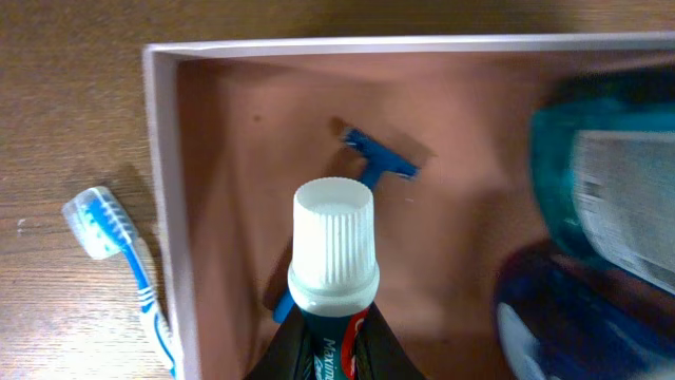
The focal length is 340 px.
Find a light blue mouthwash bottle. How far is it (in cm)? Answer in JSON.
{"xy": [603, 133], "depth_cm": 12.7}
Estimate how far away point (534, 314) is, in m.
0.158
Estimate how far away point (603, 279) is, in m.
0.169
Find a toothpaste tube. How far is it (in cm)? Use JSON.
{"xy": [333, 270], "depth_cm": 6.8}
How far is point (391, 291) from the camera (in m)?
0.199
